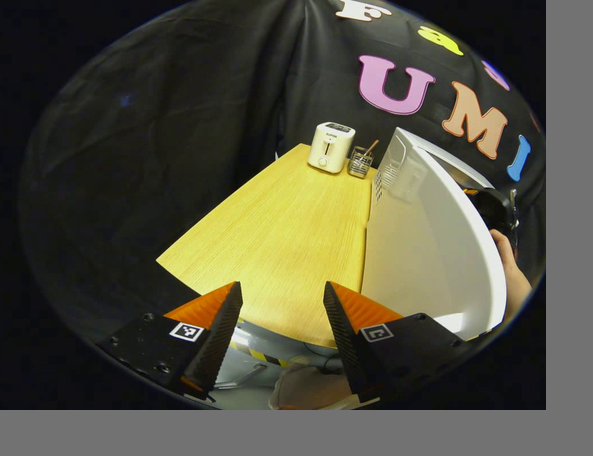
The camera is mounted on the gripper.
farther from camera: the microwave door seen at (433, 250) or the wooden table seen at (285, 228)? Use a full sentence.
Of the microwave door seen at (433, 250) and the wooden table seen at (285, 228), the camera is farther from the wooden table.
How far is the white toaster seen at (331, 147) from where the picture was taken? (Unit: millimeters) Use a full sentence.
The z-distance from the camera to the white toaster seen at (331, 147) is 549 mm.
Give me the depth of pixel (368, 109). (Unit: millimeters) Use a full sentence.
Pixel (368, 109) appears at a camera distance of 589 mm.
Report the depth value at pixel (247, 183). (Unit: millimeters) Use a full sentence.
Pixel (247, 183) has a depth from the camera of 502 mm.
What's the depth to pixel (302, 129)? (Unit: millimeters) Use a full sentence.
Looking through the camera, pixel (302, 129) is about 800 mm away.
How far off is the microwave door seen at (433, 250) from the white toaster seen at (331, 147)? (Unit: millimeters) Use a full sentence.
The actual distance between the white toaster seen at (331, 147) and the microwave door seen at (433, 250) is close to 500 mm.
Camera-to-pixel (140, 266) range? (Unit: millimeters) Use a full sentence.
The camera is separated from pixel (140, 266) by 406 mm.
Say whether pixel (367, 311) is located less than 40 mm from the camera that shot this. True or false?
false
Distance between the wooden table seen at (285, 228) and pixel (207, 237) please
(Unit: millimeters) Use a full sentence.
The wooden table seen at (285, 228) and pixel (207, 237) sit about 161 mm from each other.
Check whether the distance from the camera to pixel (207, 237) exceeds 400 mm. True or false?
false
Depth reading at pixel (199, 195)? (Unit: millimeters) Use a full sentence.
From where the picture was taken, pixel (199, 195) is about 534 mm away.
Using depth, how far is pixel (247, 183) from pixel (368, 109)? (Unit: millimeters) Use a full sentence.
The distance of pixel (247, 183) from pixel (368, 109) is about 616 mm.
